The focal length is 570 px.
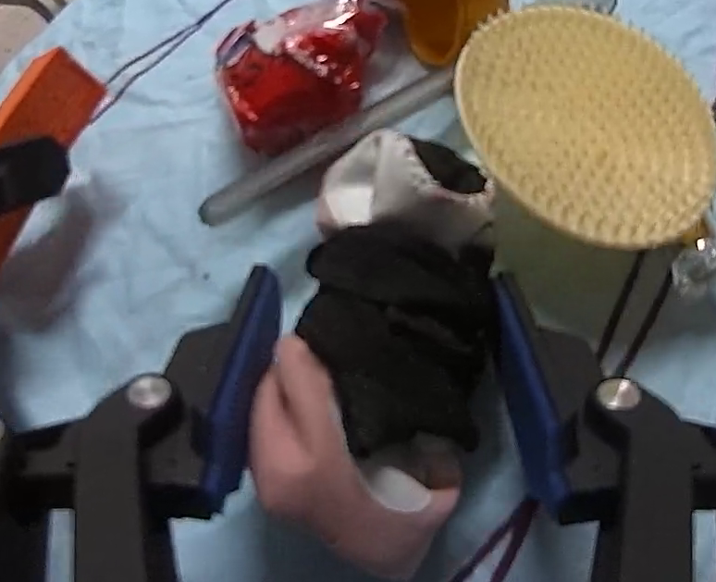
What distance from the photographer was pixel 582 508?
0.072 m

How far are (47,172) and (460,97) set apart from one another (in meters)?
0.117

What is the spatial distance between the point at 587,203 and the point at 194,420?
91mm

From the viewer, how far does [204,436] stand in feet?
0.267

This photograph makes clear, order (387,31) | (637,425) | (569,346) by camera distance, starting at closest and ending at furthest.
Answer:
(637,425) → (569,346) → (387,31)

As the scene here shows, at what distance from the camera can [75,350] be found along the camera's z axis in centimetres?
15.6

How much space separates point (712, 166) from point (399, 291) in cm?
8.1

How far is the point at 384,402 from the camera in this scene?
0.099m

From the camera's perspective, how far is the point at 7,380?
154 mm

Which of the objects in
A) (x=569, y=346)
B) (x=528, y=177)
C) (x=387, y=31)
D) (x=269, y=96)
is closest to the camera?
(x=569, y=346)

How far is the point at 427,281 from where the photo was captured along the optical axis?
10.6cm

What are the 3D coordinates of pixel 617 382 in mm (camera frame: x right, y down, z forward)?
(40, 16, 82)

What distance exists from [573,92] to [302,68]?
0.242 ft

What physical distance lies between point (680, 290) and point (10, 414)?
0.187 m

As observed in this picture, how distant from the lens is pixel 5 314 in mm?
166

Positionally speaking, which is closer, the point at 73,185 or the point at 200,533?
the point at 200,533

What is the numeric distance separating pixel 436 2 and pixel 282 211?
0.083 m

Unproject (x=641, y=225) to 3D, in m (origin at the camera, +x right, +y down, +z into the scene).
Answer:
(0.061, -0.012, 0.113)

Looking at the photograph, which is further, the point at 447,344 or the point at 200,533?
the point at 200,533

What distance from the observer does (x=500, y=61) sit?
0.134 m

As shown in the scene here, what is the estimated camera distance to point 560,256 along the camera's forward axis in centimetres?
13.9

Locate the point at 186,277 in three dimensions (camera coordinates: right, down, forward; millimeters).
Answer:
(-49, -3, 160)

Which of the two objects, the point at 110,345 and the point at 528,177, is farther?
the point at 110,345
